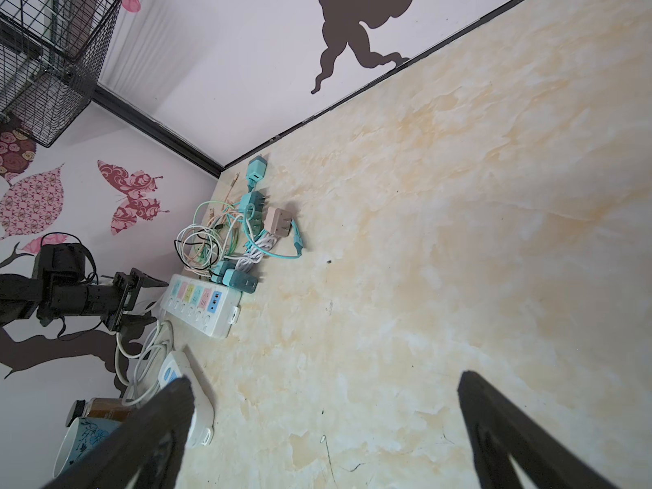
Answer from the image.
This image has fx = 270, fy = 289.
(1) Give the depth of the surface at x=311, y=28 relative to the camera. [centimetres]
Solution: 44.3 centimeters
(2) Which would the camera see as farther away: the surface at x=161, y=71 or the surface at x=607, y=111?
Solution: The surface at x=161, y=71
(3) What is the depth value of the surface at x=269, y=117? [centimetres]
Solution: 63.6 centimeters
